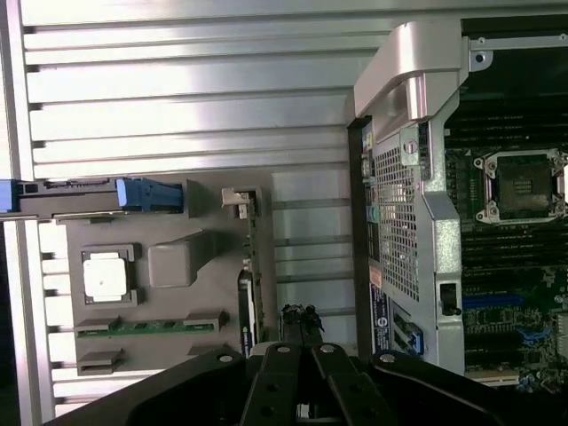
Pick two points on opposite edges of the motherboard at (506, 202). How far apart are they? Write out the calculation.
Real size ≈ 29.3 cm
Edges: (506, 100), (506, 384)
Size in pixels = 384 - 100 = 284 px
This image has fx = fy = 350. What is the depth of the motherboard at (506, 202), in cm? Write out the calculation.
Depth = focal length * real size / size in pixels = 350 * 29.3 / 284 = 36.1 cm
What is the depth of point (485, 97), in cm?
34.8
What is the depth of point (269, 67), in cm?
37.0
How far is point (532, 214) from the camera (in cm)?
36.0
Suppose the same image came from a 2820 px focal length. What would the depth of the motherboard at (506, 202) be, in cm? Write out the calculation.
Depth = focal length * real size / size in pixels = 2820 * 29.3 / 284 = 290.9 cm
